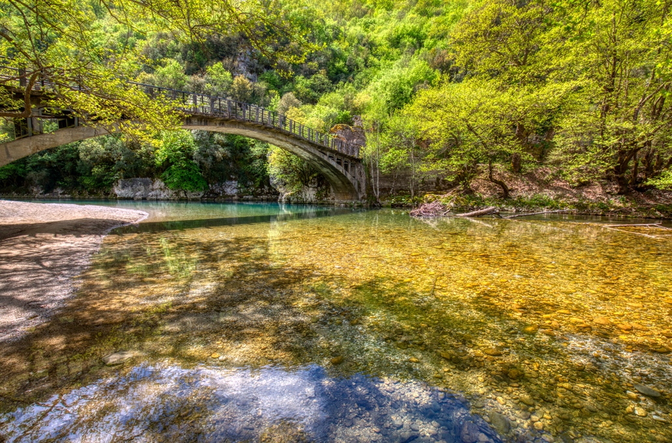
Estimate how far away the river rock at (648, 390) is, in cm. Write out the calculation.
Opposite edges: (633, 384), (660, 395)
Physical span ≈ 20.6 cm
Span in the image = sqrt((660 - 633)^2 + (395 - 384)^2) = 29 px
Focal length ≈ 260 px
Depth = focal length * physical span / span in the image = 260 * 20.6 / 29 = 184.7 cm
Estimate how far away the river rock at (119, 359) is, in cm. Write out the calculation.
Opposite edges: (102, 360), (133, 354)
Physical span ≈ 26.8 cm
Span in the image = sqrt((133 - 102)^2 + (360 - 354)^2) = 32 px
Depth = focal length * physical span / span in the image = 260 * 26.8 / 32 = 217.8 cm
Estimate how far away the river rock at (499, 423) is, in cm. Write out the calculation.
Opposite edges: (491, 411), (508, 433)
Physical span ≈ 16.6 cm
Span in the image = sqrt((508 - 491)^2 + (433 - 411)^2) = 28 px
Depth = focal length * physical span / span in the image = 260 * 16.6 / 28 = 154.1 cm
